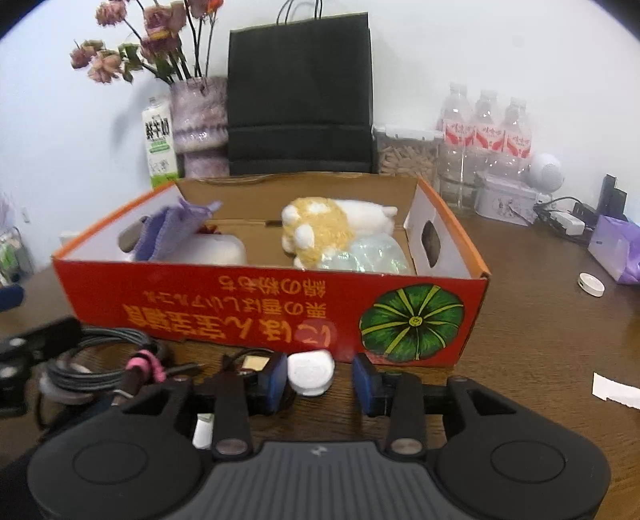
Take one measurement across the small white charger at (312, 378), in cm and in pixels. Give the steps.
Real size: about 2.7 cm
Endpoints: (309, 351), (314, 396)
Apparent size = sqrt((314 - 309)^2 + (396 - 351)^2) = 45 px
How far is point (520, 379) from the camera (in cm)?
16.8
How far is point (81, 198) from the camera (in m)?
0.775
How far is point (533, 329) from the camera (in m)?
0.209
